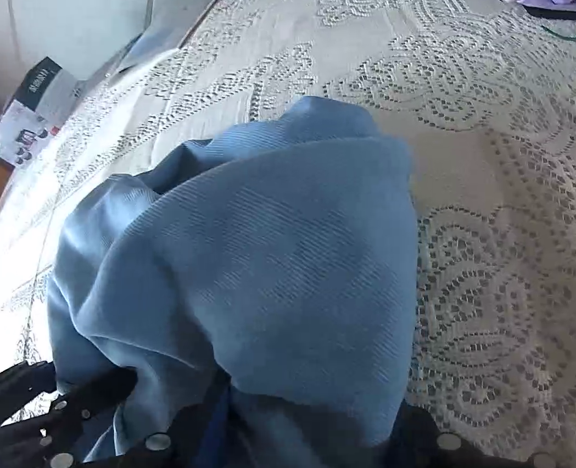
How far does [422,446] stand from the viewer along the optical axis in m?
0.067

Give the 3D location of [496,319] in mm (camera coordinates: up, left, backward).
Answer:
(-30, -81, -109)

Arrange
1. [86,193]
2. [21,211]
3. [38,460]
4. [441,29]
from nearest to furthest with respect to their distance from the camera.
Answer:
[38,460]
[441,29]
[86,193]
[21,211]

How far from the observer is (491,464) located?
0.187ft

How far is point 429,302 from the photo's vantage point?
126 millimetres

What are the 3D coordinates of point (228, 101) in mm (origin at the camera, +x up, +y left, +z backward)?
(110, 49, -259)

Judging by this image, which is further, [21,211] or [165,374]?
[21,211]

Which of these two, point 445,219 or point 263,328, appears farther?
point 445,219

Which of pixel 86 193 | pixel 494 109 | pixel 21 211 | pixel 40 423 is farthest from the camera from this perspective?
pixel 21 211

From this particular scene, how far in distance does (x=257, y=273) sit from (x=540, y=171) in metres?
0.137

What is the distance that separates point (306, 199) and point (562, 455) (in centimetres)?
13.3

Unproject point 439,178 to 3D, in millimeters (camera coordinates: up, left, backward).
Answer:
(29, -71, -147)

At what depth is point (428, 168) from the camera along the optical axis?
152mm

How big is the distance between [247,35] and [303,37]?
0.085 meters

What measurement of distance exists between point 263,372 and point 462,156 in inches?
5.26

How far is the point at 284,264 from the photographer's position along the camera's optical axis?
0.094m

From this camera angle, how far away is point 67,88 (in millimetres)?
598

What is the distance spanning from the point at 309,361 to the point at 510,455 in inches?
3.44

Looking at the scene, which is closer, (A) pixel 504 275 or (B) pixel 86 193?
(A) pixel 504 275

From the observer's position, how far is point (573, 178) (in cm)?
11.5

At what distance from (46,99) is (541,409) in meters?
0.844

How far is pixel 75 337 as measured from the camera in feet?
0.494

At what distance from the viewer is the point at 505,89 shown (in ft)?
0.495
